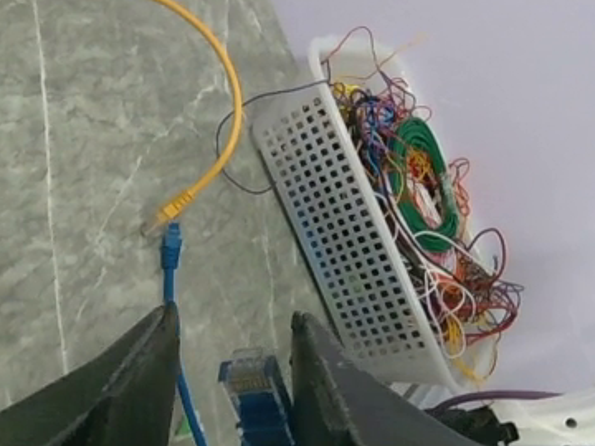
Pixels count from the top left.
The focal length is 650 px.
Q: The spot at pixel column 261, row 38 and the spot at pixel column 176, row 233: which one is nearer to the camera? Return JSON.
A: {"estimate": "spot at pixel column 176, row 233"}
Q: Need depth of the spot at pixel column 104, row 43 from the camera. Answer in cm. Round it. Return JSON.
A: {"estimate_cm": 50}
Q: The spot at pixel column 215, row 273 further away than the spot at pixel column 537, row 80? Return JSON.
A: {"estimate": false}
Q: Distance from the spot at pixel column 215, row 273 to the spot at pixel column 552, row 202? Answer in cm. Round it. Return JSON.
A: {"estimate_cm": 41}
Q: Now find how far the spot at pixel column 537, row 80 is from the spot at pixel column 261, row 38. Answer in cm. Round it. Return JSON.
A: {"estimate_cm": 30}
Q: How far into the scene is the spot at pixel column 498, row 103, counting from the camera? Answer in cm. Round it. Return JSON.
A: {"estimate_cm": 73}
